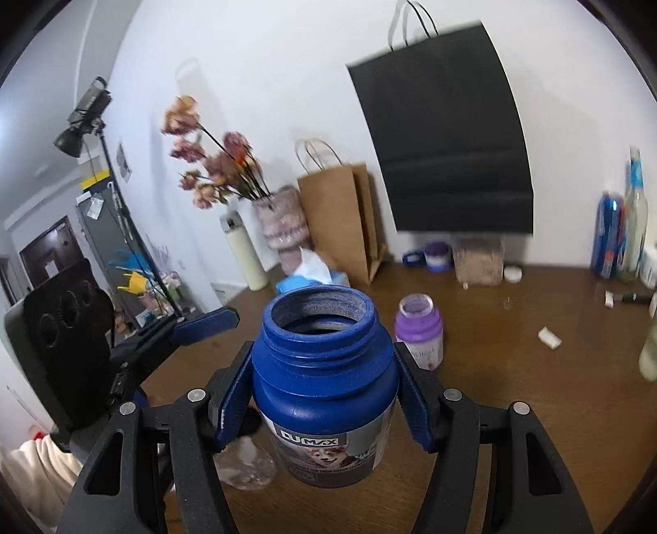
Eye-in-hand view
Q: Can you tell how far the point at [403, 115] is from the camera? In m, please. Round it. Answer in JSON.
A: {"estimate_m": 0.32}
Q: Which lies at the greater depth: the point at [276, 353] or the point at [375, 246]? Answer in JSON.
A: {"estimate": "point at [375, 246]"}
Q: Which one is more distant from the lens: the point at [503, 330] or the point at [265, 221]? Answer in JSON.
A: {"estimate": "point at [265, 221]"}
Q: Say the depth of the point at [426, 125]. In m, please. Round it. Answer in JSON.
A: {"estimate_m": 0.30}
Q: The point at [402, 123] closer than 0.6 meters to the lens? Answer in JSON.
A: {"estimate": true}
